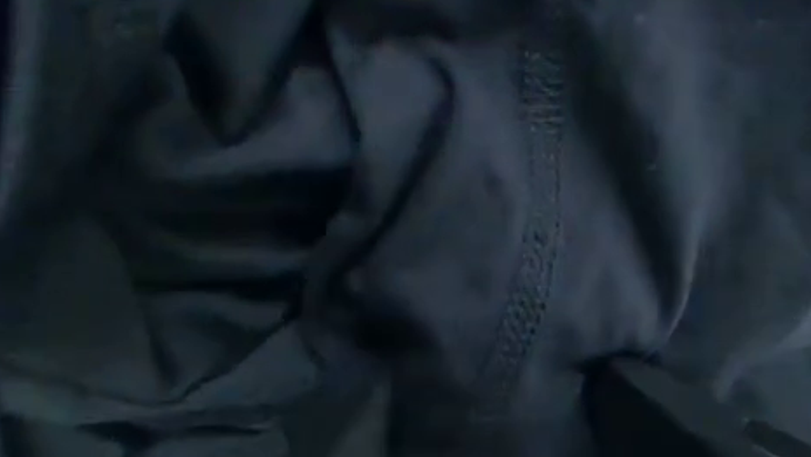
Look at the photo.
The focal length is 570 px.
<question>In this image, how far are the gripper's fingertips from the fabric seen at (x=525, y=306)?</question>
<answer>Around 2.7 cm, I'd say.</answer>
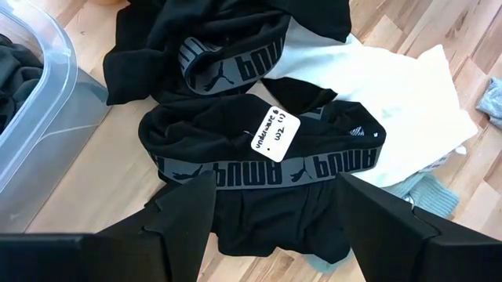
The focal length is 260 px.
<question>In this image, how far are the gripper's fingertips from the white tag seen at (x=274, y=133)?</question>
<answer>Around 15.4 cm, I'd say.</answer>
